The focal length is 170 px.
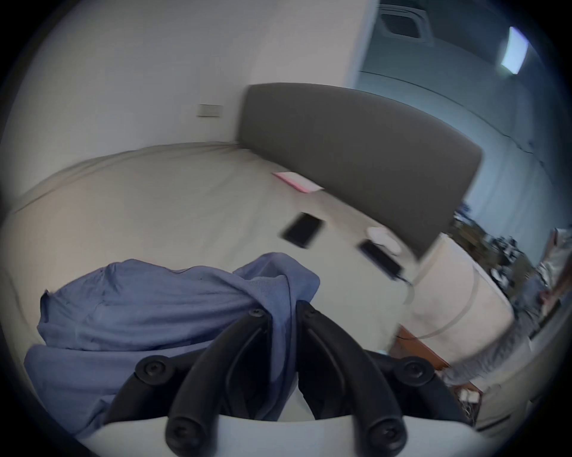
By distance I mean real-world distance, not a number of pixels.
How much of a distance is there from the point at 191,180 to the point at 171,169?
0.149 meters

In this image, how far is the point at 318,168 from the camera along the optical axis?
2.389 ft

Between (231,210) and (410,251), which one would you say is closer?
(231,210)

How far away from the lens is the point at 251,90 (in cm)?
84.6

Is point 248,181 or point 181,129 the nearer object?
point 248,181

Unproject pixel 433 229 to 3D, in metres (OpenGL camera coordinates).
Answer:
(0.522, 0.000, -0.456)

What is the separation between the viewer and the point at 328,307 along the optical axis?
288 millimetres

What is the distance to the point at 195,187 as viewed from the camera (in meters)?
0.492

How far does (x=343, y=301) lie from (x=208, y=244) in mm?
301

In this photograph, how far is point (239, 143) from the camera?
1057 mm

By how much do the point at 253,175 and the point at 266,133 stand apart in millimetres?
371

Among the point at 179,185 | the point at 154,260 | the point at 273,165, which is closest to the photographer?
the point at 154,260

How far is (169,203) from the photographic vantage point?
0.397 metres

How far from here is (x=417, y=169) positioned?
1.476ft

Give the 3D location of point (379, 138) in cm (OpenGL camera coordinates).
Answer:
(34.9, 34.1, -51.2)

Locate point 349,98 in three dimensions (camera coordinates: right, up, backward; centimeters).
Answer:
(25.6, 53.8, -52.5)

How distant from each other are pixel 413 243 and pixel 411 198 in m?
0.171

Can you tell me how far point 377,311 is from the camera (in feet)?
0.993

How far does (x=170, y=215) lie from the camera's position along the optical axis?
0.360 metres

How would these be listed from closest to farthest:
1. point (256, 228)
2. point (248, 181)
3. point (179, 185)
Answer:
point (256, 228)
point (179, 185)
point (248, 181)

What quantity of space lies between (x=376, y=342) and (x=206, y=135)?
148.9 cm

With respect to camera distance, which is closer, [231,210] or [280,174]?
[231,210]

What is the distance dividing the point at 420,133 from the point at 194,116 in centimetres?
133.5
